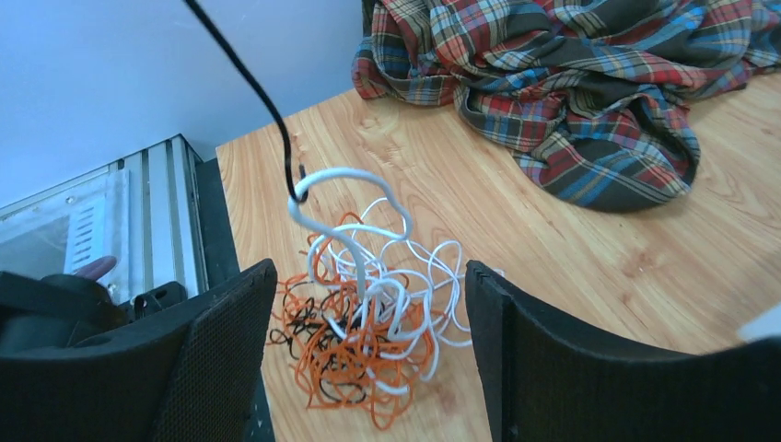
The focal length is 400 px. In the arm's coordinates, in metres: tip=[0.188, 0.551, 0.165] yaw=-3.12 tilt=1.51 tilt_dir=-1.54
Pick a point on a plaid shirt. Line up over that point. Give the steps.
Plaid shirt: pixel (571, 83)
Going straight down, the gripper lands at: (417, 378)
Offset right in the image ≈ 0.140 m
Offset up in the image ≈ 0.201 m
Image right, in the arm's axes = (cos(yaw), sin(yaw)) = (cos(-3.12), sin(-3.12)) = (-1.000, -0.022)
Image up, in the arm's axes = (-sin(yaw), cos(yaw)) = (0.022, -1.000)
Move = offset right * image right + offset up * image up = 0.140 * (-1.000, -0.022) + 0.201 * (0.022, -1.000) = (-0.136, -0.204) m
Target = tip + move = (0.188, 0.551) + (-0.136, -0.204) = (0.052, 0.347) m
Distance to move = sqrt((-0.136)^2 + (-0.204)^2) = 0.245 m
Lined up before moving (within 0.02 m)? 0.245 >= 0.02, so no
